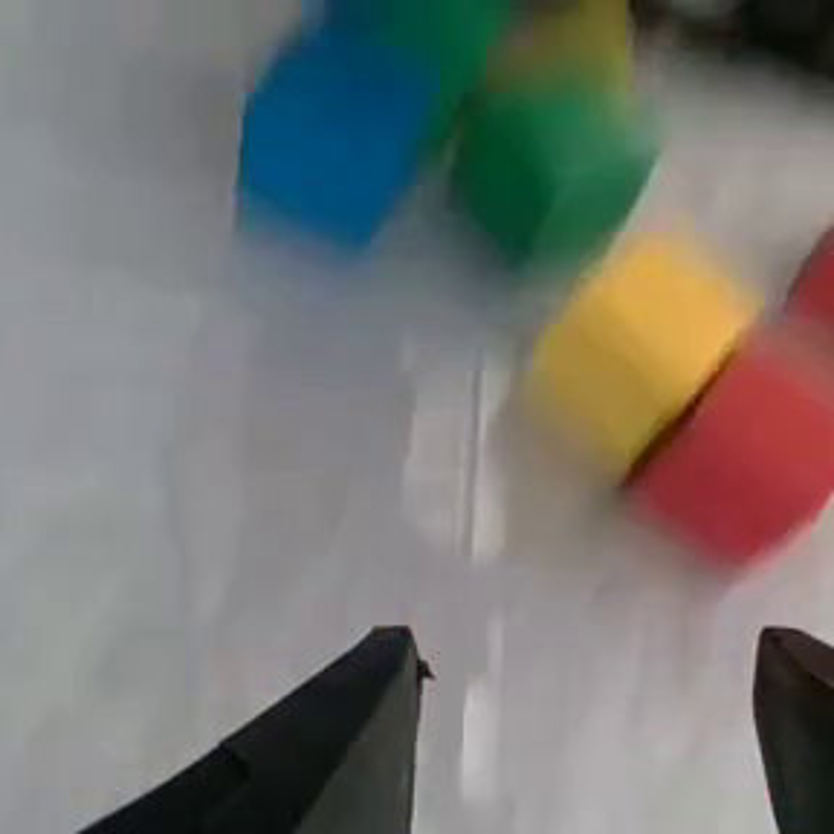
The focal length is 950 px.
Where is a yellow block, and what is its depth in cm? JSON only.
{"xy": [638, 343], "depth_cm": 17.2}
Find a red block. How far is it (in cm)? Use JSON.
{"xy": [748, 450], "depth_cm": 17.1}
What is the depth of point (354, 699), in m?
0.085
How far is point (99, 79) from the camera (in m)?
0.202
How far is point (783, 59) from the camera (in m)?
0.279
